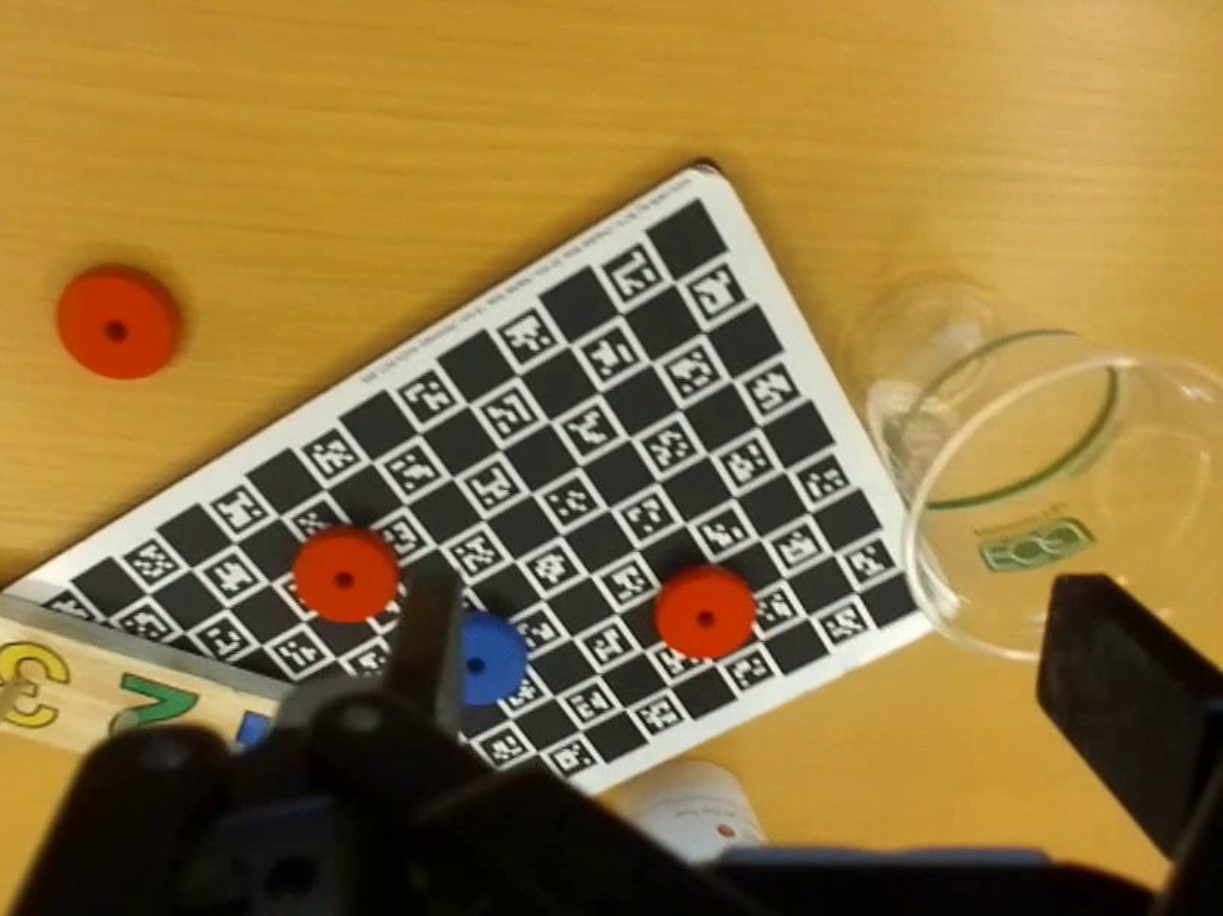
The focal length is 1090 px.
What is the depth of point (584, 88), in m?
0.33
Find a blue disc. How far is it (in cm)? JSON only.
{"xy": [498, 648], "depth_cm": 39.9}
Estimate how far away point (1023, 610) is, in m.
0.33
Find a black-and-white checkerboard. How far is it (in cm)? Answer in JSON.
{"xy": [550, 438], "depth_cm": 37.3}
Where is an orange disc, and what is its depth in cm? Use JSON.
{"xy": [120, 314], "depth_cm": 34.1}
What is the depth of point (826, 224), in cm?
35.3
